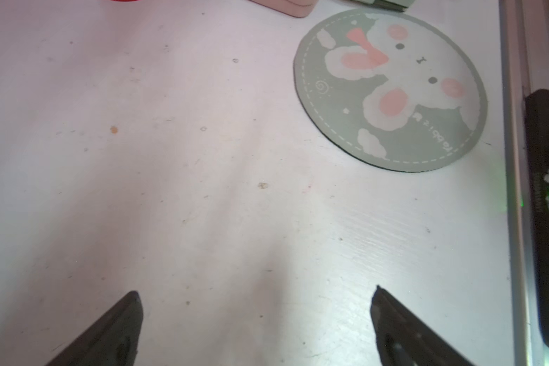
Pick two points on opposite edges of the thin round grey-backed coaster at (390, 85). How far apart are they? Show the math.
Physical size: about 17.6 cm
Edges: (296, 52), (483, 127)
Size in pixels = sqrt((483 - 296)^2 + (127 - 52)^2) = 201 px
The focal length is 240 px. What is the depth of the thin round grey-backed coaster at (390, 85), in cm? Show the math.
Distance from the camera = focal length * physical size / size in pixels = 240 * 17.6 / 201 = 21.0 cm
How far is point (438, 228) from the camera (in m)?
0.175
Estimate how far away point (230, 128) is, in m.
0.203
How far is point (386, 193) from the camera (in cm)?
18.3
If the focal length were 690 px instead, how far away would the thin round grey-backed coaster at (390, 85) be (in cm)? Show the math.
Distance from the camera = focal length * physical size / size in pixels = 690 * 17.6 / 201 = 60.4 cm
